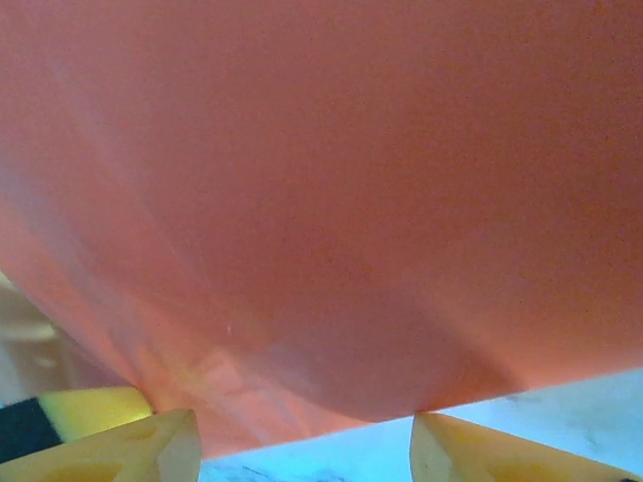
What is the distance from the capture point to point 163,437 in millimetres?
75

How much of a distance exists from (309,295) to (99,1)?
9.4 cm

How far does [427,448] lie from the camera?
8.2 centimetres

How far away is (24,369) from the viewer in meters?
0.281

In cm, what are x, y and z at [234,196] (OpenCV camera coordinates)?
(-2.2, -1.1, 11.9)

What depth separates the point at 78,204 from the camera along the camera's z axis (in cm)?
16.4

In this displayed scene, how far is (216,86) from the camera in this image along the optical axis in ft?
0.357

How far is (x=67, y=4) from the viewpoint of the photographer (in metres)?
0.126

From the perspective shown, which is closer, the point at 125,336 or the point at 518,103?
the point at 518,103

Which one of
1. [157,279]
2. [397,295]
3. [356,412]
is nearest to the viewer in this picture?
[397,295]

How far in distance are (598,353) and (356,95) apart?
65mm

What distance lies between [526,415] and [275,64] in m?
0.090

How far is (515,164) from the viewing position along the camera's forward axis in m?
0.080

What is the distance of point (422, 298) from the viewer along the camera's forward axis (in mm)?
100

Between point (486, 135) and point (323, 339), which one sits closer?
point (486, 135)

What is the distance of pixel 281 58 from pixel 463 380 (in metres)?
0.079

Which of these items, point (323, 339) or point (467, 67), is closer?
point (467, 67)

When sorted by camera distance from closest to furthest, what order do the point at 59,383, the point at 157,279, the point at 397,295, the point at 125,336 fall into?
the point at 397,295 < the point at 157,279 < the point at 125,336 < the point at 59,383

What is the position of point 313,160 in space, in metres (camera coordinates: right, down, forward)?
(-0.002, -0.018, 0.102)

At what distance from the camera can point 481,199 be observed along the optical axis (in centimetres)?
8.6

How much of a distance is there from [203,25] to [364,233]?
5.9 centimetres

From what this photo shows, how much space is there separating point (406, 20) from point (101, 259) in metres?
0.139

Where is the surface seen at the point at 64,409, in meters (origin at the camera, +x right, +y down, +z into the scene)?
(-0.096, 0.063, 0.166)
